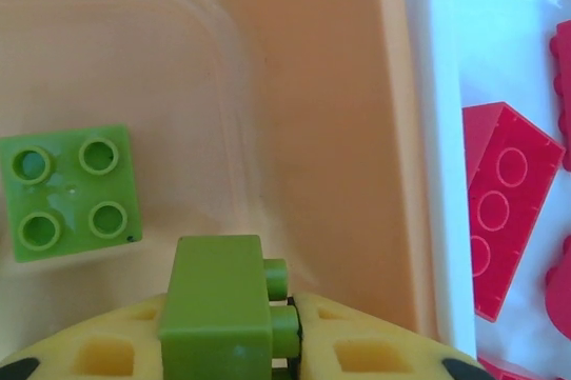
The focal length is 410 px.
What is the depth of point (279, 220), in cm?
12.9
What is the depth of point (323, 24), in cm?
9.3
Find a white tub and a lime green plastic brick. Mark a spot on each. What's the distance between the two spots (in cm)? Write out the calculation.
White tub: pixel (439, 120), depth ≈ 7.5 cm
Lime green plastic brick: pixel (214, 300), depth ≈ 7.6 cm
Gap in the image plane ≈ 5.3 cm
Depth gap = 7.6 − 7.5 = 0.1 cm
Distance = √(gap in the image plane² + depth gap²) = √(5.3² + 0.1²) = 5.3 cm
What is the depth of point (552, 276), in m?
0.157
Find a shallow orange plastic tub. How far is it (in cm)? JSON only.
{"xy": [214, 47], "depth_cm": 13.0}
